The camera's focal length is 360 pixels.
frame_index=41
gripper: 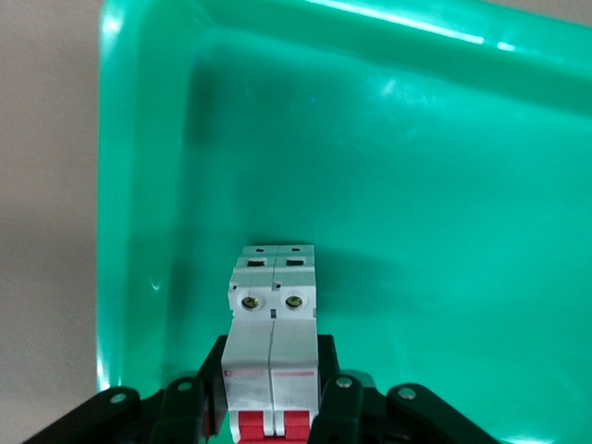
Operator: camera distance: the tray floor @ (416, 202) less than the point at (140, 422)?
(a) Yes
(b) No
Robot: (b)
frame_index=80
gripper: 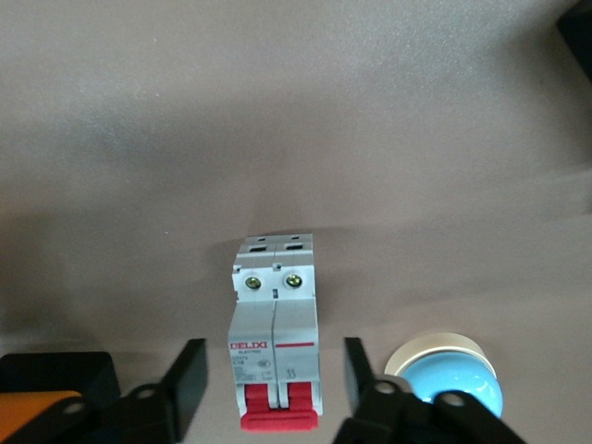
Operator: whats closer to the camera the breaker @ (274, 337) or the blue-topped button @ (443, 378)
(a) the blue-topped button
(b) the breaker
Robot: (b)
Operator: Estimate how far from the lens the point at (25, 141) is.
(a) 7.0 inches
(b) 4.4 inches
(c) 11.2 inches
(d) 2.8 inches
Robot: (a)
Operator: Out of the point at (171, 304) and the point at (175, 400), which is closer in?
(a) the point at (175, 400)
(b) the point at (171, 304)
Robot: (a)
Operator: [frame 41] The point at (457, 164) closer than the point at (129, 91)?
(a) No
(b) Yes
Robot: (a)
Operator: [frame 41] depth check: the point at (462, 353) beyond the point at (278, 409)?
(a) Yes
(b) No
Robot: (a)
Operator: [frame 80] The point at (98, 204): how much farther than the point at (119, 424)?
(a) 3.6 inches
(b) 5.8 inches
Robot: (a)
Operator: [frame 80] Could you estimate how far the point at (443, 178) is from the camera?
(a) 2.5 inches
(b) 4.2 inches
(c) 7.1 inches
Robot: (c)
